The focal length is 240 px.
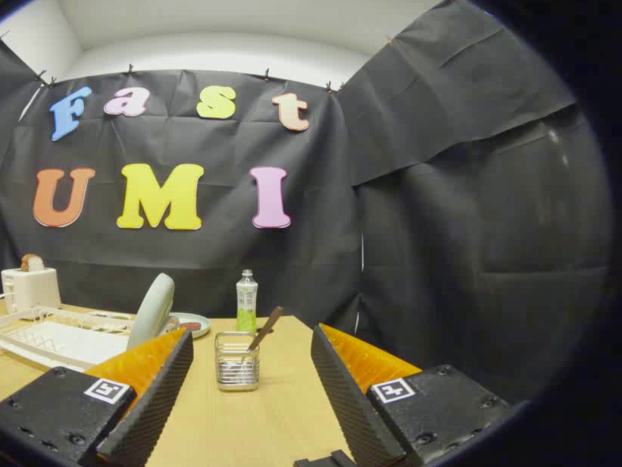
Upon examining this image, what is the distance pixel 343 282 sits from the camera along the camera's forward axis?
109.5 centimetres

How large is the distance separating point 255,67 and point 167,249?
4.242ft

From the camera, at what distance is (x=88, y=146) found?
2.226 ft

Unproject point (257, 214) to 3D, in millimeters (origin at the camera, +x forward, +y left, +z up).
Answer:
(1007, 221, 90)

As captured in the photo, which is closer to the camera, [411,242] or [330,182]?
[411,242]

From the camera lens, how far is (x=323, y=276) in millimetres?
1081

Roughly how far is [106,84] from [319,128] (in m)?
1.226

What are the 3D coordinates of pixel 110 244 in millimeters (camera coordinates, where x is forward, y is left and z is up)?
(724, 776, -52)

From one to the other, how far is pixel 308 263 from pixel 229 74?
1.251 m

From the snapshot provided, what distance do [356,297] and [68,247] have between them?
131.1 cm

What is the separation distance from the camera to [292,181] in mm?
1083

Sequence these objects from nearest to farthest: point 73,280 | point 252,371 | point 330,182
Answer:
1. point 252,371
2. point 73,280
3. point 330,182

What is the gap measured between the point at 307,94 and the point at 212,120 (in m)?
0.601

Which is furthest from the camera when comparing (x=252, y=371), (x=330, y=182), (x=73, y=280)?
(x=330, y=182)

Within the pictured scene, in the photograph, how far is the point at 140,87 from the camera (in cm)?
80.1

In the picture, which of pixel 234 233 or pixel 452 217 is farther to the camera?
pixel 234 233

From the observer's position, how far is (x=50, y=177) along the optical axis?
0.567 m

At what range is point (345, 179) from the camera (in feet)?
3.832

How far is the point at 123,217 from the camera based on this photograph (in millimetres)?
764

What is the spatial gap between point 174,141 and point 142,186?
28.6 cm

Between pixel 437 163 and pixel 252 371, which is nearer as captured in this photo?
pixel 252 371

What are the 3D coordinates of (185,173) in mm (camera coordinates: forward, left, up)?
(908, 517, 295)

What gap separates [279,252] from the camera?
1029 mm
